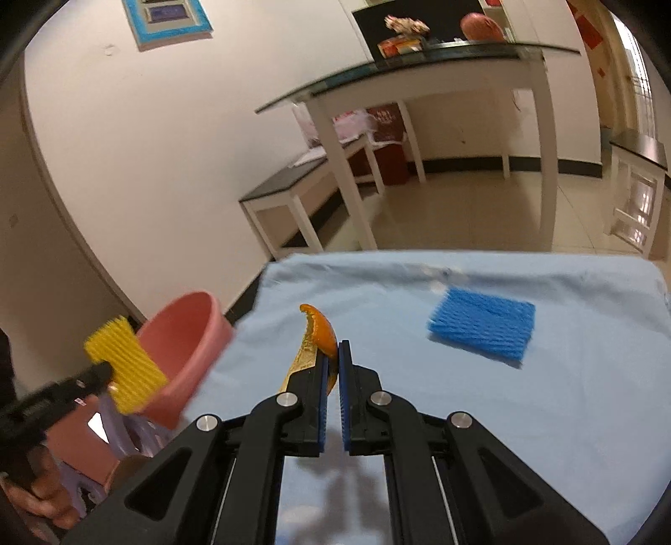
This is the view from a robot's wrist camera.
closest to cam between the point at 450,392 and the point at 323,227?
the point at 450,392
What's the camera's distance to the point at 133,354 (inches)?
approximately 6.9 inches
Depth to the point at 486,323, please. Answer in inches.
approximately 7.3 inches
